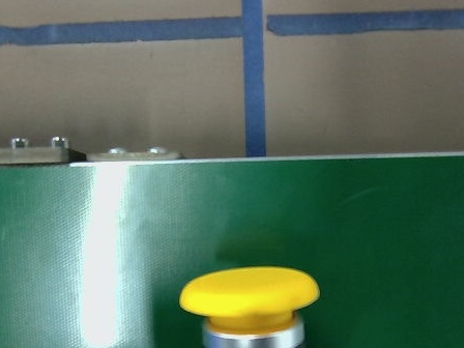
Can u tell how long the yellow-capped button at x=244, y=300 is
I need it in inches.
approximately 1.6 inches
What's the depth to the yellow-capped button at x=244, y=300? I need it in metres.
approximately 0.140 metres
